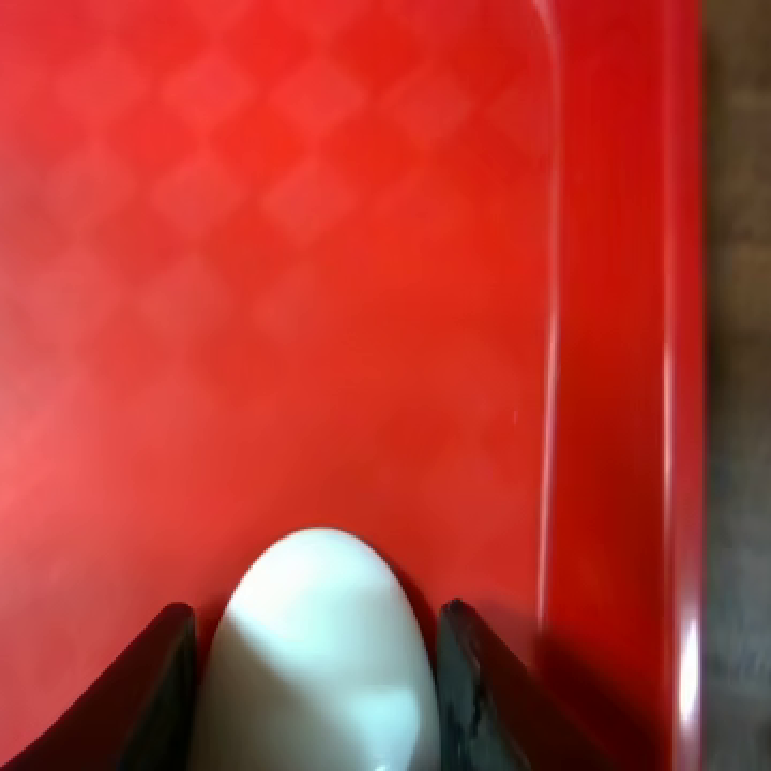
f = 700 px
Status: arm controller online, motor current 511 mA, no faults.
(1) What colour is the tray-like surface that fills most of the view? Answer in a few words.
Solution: Bright red
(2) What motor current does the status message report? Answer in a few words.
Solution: 511 mA
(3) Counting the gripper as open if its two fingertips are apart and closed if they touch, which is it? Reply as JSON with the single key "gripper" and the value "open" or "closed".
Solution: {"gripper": "open"}
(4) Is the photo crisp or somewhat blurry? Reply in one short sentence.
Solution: The photo is somewhat blurry.
(5) From the jaws, how far left or right is the spot near (320,641)? Roughly is fine.
Solution: 1 millimetre right
(6) Distance of the spot near (320,641) from the lens? Roughly is fine.
Solution: 90 millimetres
